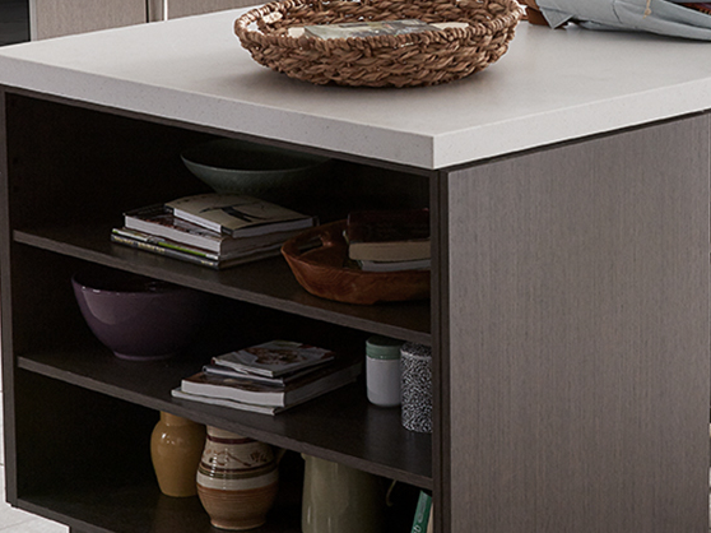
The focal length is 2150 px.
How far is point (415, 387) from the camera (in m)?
2.79
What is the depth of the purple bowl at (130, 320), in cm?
308.0
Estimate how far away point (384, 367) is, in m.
2.89
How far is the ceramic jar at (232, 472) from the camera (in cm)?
298.4
